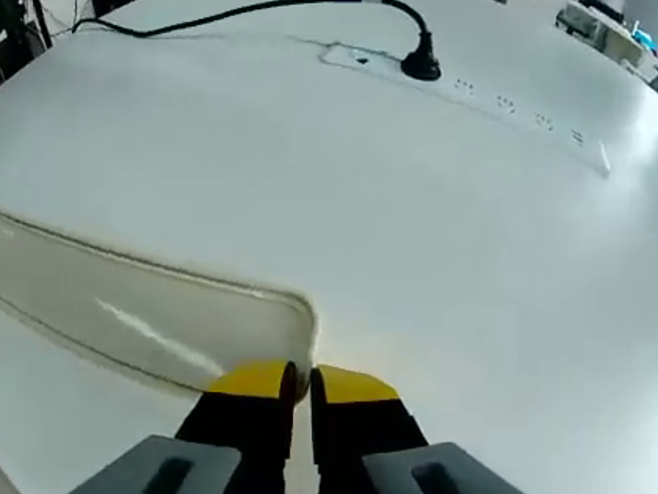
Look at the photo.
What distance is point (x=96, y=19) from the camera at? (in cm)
31 centimeters
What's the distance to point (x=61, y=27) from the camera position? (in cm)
98 centimeters
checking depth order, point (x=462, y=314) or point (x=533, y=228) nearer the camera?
point (x=462, y=314)
